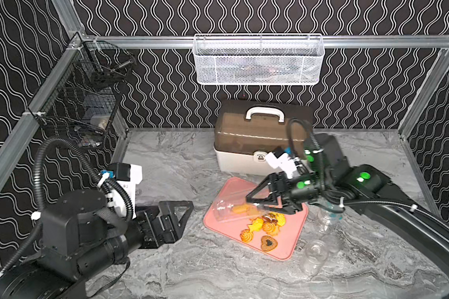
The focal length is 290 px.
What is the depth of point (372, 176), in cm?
53.1
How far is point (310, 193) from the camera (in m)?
0.601
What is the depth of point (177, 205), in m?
0.493
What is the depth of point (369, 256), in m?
0.895
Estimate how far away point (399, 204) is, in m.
0.479
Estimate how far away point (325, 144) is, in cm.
54.5
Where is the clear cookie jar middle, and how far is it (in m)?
(315, 253), 0.898 m
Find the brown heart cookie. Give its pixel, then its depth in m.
(267, 243), 0.909 m
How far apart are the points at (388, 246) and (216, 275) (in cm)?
53.3
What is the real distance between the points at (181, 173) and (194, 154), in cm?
10.2
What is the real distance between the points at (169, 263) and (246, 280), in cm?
23.6
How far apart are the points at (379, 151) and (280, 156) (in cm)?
67.9
